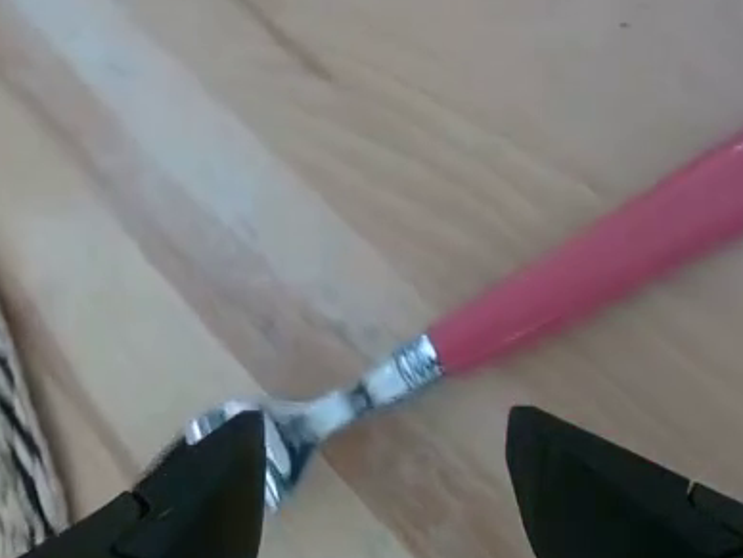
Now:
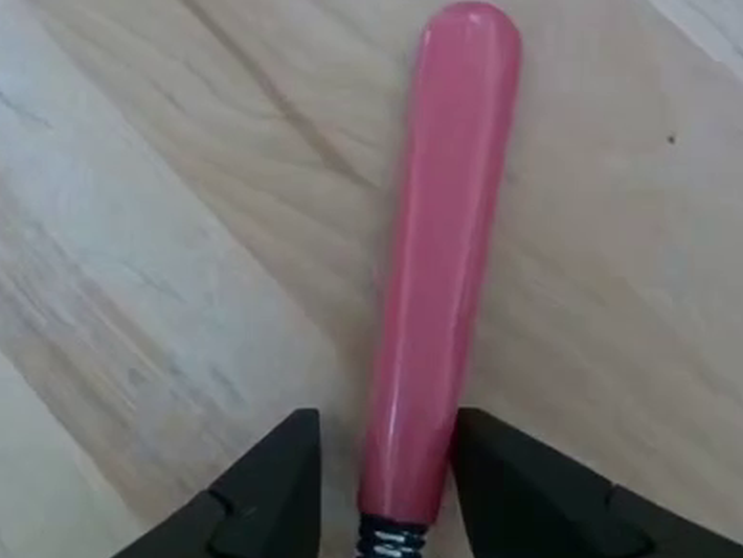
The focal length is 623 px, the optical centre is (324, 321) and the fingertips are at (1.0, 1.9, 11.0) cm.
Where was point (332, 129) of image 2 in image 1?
[309, 43]
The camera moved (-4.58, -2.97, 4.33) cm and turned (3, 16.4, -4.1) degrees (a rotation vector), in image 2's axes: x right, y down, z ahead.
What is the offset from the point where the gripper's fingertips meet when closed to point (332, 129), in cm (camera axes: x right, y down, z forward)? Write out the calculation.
In image 1: (309, 43)
Lens distortion: small
Without the rotation = (309, 43) rotated by (-3, -16.4, 4.1) degrees = (147, 63)
Shift in x = 147 - 332 = -185 px
Pixels from centre = 147 - 324 = -177 px
Depth = (focal length · move right - pixels from centre · move ahead) / shift = (623 · (-4.58) - (-177) · 4.33) / (-185) = (-2853.34 - (-766.41)) / (-185) = -2086.93 / (-185) = 11.3 cm
Right of the camera = (x - centre x) · depth / focal length = (332 - 324) · 11.3 / 623 = 0.1 cm
Down from the camera = (y - centre y) · depth / focal length = (129 - 321) · 11.3 / 623 = -3.5 cm
Offset = (right, down, depth) - fingertips = (0.1, -3.5, 11.3) - (1.0, 1.9, 11.0) = (-0.9, -5.4, 0.3) cm
Would the fingertips close on that exact spot? no
